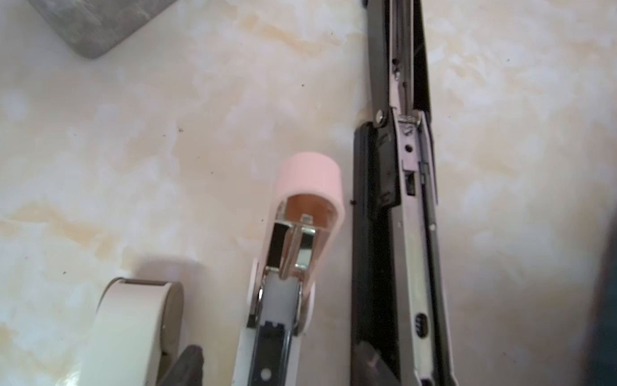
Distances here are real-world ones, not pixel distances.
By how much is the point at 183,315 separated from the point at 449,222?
0.142 m

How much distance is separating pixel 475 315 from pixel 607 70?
17.9cm

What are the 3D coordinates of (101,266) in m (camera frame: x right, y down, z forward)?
(-0.097, 0.032, 0.131)

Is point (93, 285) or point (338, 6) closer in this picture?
point (93, 285)

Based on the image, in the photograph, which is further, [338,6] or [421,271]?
[338,6]

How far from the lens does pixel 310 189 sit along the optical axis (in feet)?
0.279

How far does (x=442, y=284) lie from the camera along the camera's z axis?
13.3 cm

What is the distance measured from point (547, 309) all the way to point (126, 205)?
0.719 ft

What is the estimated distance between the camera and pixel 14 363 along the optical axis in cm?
11.6

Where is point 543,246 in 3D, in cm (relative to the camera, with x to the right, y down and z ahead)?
(12.5, 2.7, 17.7)

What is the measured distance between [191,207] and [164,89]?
6.3cm

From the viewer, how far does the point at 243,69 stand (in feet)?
0.547

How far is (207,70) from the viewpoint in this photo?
0.162m

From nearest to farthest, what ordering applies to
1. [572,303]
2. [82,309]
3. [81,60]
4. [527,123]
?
[82,309]
[81,60]
[572,303]
[527,123]

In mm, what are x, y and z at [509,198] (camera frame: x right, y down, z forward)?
(110, 3, 180)

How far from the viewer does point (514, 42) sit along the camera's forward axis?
20.7cm

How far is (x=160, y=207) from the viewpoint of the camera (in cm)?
14.1

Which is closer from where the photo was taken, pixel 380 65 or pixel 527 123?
pixel 380 65

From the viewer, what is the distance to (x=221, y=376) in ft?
0.432

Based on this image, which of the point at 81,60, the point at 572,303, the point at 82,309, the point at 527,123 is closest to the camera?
the point at 82,309

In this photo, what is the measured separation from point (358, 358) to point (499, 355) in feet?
0.357

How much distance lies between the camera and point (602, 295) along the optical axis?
174 millimetres

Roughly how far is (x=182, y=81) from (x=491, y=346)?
204 millimetres
